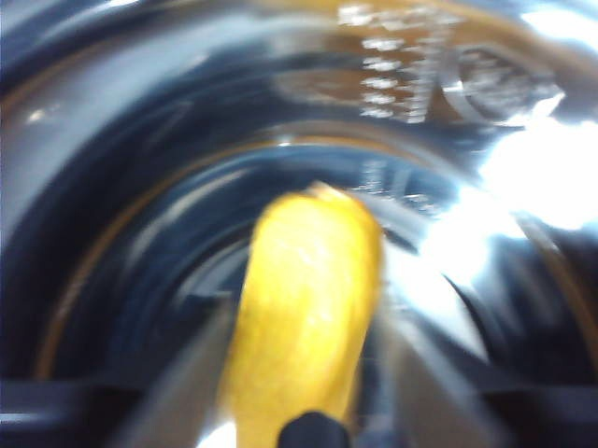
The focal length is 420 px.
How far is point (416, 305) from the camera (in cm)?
16.9
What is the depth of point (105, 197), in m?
0.143
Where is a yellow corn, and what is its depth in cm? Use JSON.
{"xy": [304, 309], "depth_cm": 12.0}
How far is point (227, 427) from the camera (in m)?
0.117
